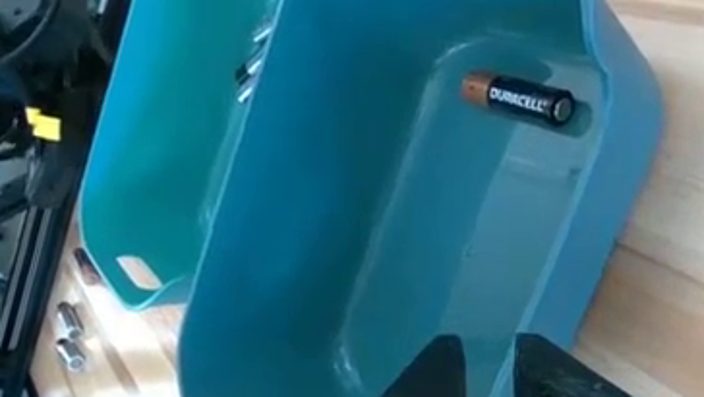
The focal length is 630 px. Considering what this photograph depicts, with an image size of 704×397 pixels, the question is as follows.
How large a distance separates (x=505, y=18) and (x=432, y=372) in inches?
7.75

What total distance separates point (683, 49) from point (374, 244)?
0.157m

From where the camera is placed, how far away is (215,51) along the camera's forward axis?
416 millimetres

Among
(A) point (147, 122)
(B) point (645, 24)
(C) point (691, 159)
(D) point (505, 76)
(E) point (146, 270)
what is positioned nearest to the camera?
(C) point (691, 159)

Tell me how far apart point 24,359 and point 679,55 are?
2.462 ft

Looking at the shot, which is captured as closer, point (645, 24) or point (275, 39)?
point (645, 24)

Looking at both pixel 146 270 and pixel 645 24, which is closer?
pixel 645 24

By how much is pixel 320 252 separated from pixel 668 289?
0.155 metres

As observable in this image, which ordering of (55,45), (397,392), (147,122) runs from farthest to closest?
(55,45) → (147,122) → (397,392)

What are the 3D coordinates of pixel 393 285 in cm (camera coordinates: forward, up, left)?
(28.8, -4.1, -2.0)

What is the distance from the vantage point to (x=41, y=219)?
2.404 ft

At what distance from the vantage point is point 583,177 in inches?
6.69

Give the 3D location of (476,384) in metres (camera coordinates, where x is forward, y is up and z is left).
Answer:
(0.241, -0.074, -0.050)

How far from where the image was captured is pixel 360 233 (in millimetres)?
299

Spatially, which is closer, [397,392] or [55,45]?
[397,392]

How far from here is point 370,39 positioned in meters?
0.275

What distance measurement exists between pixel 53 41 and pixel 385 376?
32.1 centimetres

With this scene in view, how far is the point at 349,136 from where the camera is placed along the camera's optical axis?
0.285 m

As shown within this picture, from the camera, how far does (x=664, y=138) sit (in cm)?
20.3

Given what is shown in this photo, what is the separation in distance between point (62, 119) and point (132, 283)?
0.164 metres

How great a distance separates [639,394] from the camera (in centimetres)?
19.2

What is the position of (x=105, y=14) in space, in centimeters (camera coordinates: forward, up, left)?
(65.9, 17.6, 23.6)

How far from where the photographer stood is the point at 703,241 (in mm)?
186
